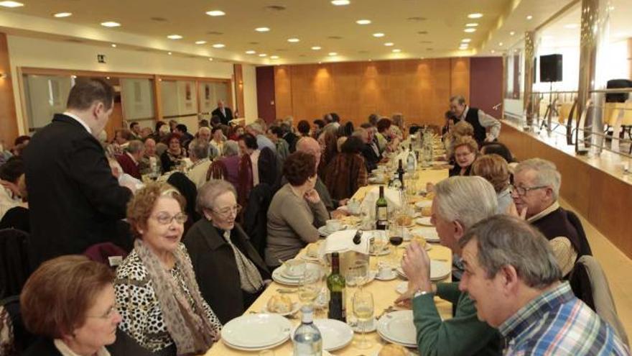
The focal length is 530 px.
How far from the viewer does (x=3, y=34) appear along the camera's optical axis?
926 cm

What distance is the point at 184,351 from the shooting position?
238 centimetres

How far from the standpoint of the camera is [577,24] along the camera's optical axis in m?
12.4

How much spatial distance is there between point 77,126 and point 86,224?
21.0 inches

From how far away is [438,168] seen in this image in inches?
287

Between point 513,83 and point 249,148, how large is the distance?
11.7 metres

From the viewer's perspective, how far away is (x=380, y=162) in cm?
830

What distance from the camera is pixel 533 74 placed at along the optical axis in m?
11.4

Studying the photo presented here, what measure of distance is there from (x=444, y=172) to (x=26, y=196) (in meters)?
4.85

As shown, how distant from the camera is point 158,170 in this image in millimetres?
7402

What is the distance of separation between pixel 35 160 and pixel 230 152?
12.5ft

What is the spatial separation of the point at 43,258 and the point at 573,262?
276 cm

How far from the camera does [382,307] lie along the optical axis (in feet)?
7.82

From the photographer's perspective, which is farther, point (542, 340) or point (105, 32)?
point (105, 32)

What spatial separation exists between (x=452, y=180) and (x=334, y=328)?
0.76 meters

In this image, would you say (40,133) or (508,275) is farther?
(40,133)

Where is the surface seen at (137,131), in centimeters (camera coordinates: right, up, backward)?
(-388, 102, -1147)

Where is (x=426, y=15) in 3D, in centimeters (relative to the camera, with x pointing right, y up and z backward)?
(205, 301, -978)

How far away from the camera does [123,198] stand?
9.31 ft

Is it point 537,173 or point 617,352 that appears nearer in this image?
point 617,352

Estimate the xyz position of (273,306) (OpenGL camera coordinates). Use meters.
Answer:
(-0.19, -0.57, -2.36)

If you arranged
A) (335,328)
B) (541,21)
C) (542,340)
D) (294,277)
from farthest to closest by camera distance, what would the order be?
1. (541,21)
2. (294,277)
3. (335,328)
4. (542,340)

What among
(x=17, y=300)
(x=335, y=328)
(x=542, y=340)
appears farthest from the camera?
(x=335, y=328)
